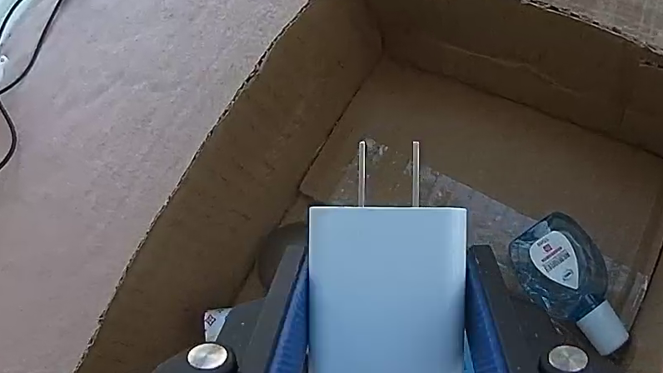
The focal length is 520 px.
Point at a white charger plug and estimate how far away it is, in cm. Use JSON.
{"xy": [386, 268], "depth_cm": 10.7}
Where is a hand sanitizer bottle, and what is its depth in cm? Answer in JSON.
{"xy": [557, 261], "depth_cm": 17.0}
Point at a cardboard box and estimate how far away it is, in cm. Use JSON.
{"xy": [534, 110], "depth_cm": 22.3}
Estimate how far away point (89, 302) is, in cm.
24.0
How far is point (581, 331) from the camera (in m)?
0.171
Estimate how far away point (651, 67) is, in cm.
15.9
